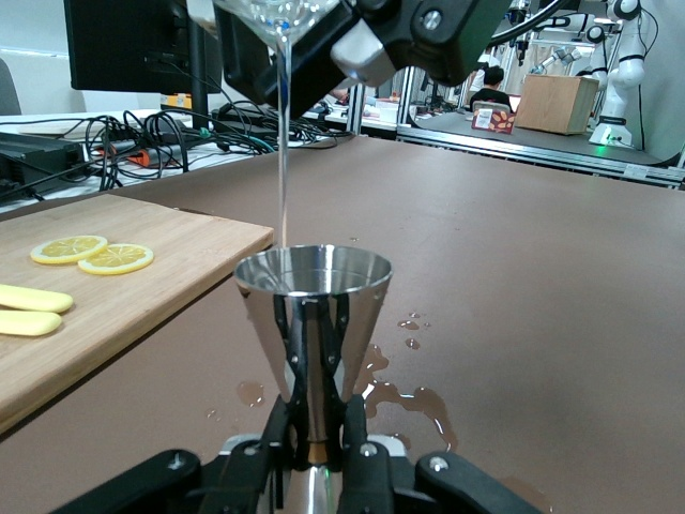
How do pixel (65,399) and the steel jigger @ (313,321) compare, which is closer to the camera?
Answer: steel jigger @ (313,321)
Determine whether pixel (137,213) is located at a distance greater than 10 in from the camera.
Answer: Yes
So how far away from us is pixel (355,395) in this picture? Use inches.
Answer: 6.3
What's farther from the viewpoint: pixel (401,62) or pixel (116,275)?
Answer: pixel (116,275)
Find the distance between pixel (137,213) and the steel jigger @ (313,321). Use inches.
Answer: 17.4
